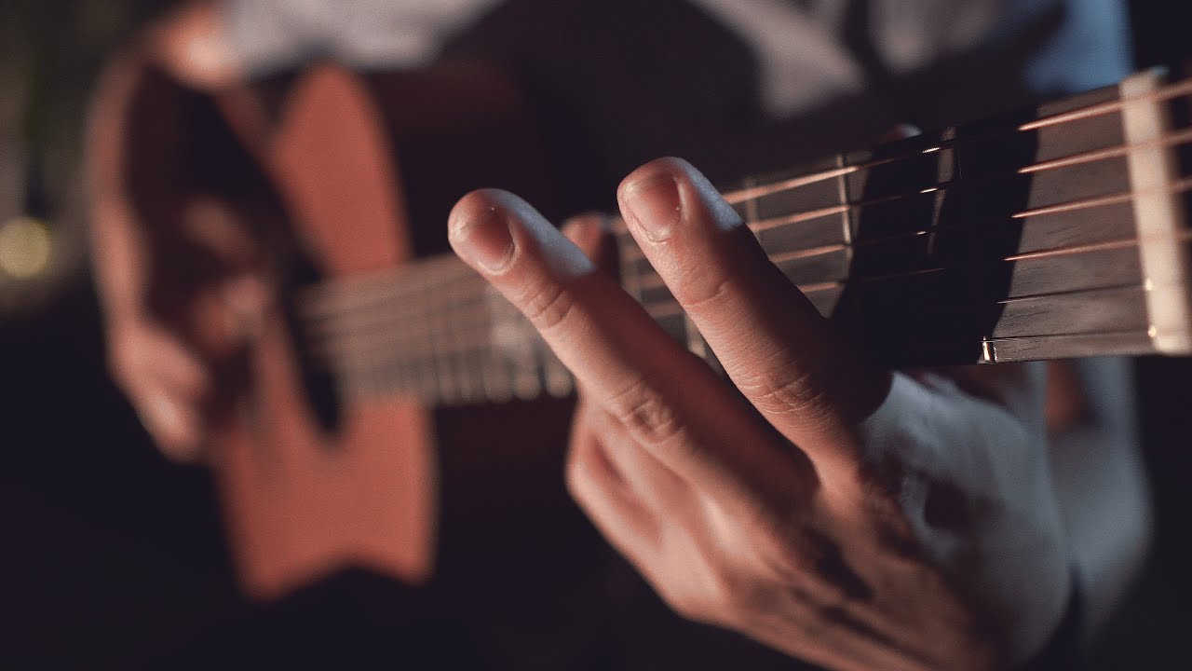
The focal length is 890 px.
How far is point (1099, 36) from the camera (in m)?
0.355
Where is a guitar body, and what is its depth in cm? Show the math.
Position in the image: (347, 234)
Opposite edges: (326, 574), (394, 73)
Apparent size = sqrt((394 - 326)^2 + (574 - 73)^2) = 506 px
Actual size: about 28.0 cm
Distance from the camera = focal length * actual size / apparent size = 890 * 28.0 / 506 = 49.2 cm
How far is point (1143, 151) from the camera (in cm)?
18.3
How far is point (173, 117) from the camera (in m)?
0.707
